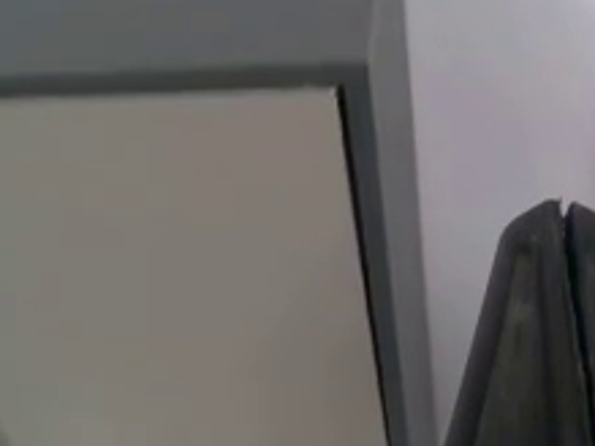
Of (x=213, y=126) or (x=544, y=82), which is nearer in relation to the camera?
(x=213, y=126)

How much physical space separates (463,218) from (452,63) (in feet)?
0.49

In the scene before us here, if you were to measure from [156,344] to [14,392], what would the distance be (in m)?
0.08

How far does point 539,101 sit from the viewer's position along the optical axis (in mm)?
641

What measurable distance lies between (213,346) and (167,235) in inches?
2.68

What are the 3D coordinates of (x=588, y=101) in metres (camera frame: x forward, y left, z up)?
(0.635, -0.210, 0.089)

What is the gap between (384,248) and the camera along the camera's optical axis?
35.8cm

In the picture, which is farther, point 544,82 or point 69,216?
point 544,82

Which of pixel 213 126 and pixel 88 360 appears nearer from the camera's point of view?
pixel 213 126

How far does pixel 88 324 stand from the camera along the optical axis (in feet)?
1.35

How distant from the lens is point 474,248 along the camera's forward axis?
2.468ft

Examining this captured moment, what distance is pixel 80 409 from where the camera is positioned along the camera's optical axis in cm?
45.6

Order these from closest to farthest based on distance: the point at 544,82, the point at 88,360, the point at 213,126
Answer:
1. the point at 213,126
2. the point at 88,360
3. the point at 544,82

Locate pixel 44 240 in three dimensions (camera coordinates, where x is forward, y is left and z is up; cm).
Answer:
(37.7, 9.5, -0.8)

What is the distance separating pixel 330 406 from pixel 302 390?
0.02m

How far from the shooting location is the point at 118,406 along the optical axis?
1.478 feet

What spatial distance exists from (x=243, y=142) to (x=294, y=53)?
37mm

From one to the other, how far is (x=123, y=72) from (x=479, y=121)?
1.263ft

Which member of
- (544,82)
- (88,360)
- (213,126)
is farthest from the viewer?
(544,82)

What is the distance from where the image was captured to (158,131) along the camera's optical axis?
1.095ft

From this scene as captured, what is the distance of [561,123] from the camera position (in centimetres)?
65.2

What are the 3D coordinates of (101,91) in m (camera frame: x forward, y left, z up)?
(0.329, 0.064, 0.044)

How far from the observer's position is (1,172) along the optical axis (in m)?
0.36
